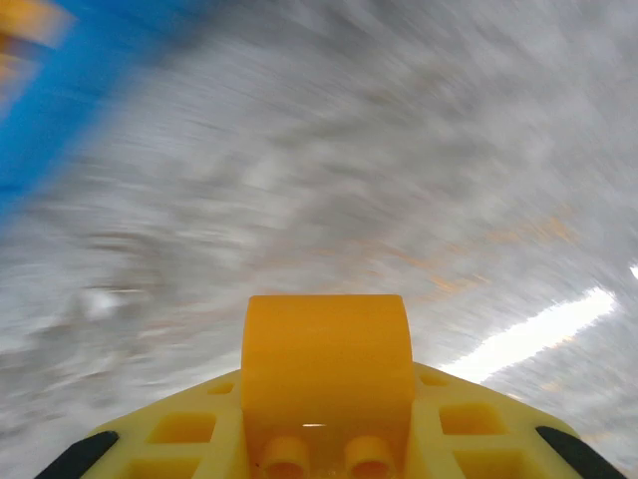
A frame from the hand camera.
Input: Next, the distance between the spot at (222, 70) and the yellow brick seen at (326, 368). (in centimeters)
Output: 16.0 cm or so.
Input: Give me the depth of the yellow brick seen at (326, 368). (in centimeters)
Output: I'd estimate 6.7 cm.
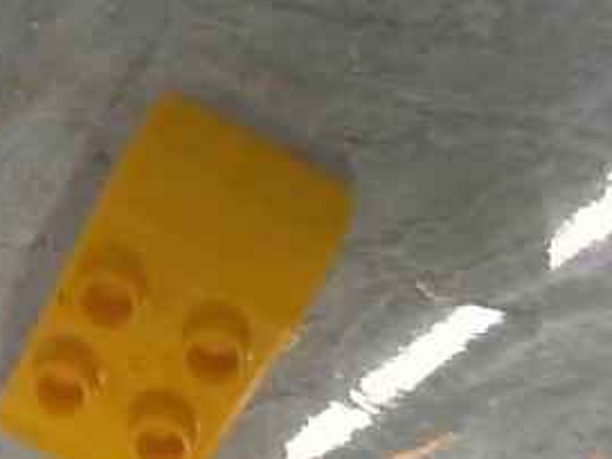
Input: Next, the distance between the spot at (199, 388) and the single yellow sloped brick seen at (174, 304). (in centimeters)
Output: 1.2 cm or so.
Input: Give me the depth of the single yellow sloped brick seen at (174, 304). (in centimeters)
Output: I'd estimate 11.9 cm.
